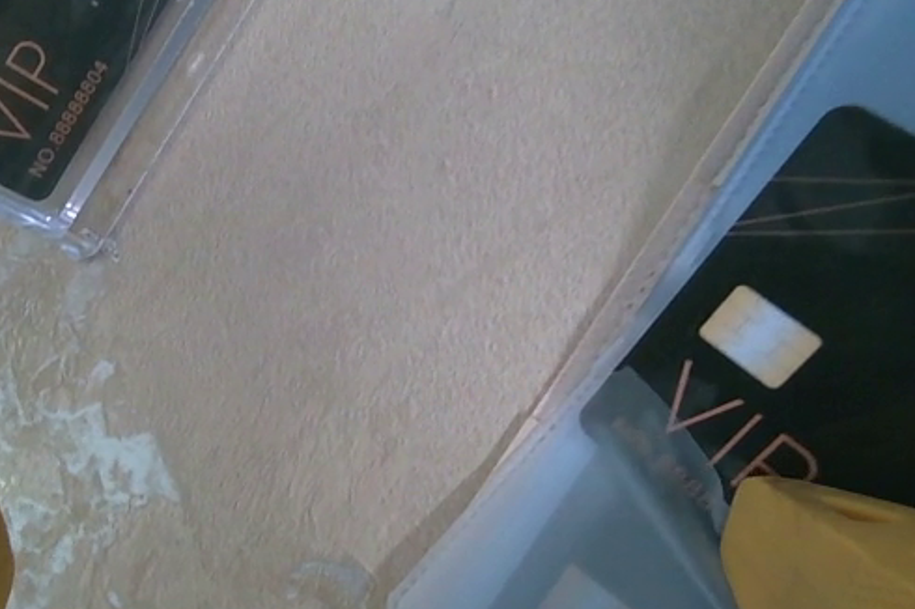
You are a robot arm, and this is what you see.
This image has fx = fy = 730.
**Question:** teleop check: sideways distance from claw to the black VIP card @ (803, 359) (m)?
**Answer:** 0.060 to the right

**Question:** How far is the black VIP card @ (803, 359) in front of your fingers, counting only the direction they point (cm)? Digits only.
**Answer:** 1.2

